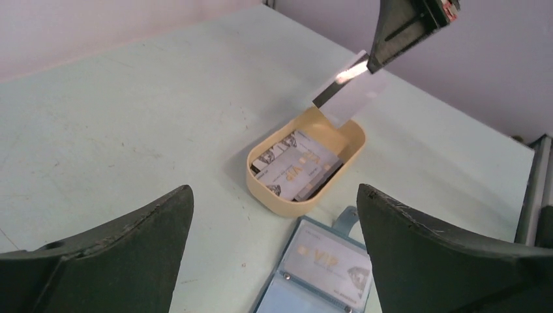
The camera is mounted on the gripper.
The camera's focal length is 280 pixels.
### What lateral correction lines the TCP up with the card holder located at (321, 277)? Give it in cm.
5 cm right

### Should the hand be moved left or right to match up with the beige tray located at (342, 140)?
right

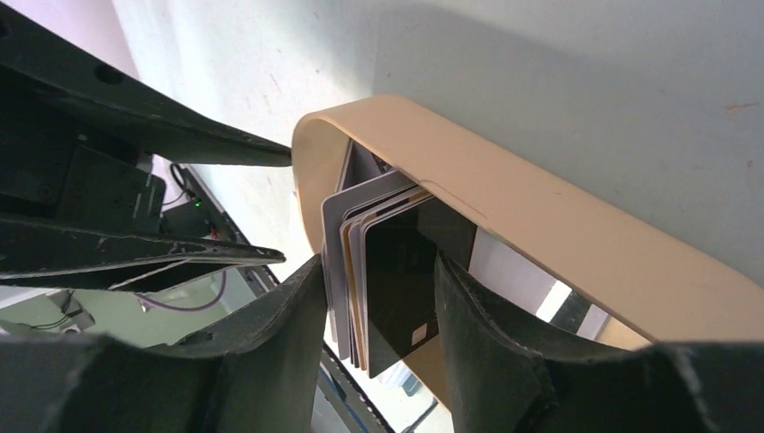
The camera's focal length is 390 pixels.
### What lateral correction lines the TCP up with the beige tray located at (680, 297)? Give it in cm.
7 cm right

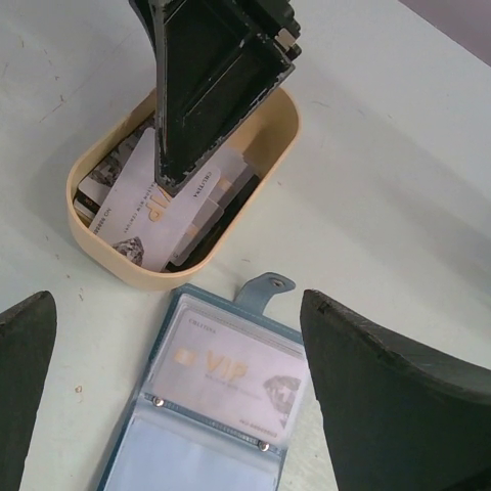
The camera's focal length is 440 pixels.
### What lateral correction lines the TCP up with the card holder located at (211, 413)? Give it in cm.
2 cm right

